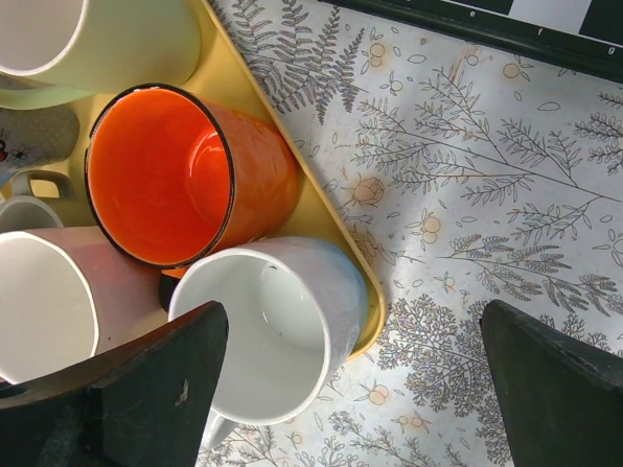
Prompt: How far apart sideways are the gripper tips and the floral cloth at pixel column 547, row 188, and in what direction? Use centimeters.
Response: Right by 10.9cm.

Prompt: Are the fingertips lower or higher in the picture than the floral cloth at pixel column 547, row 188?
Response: Lower.

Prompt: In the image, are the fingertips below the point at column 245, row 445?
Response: No.

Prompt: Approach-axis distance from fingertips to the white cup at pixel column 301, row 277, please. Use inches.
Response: 1.6in.

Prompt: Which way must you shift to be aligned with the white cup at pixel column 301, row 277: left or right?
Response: Left.

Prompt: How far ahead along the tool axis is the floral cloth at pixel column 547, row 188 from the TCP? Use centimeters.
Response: 11.2cm.

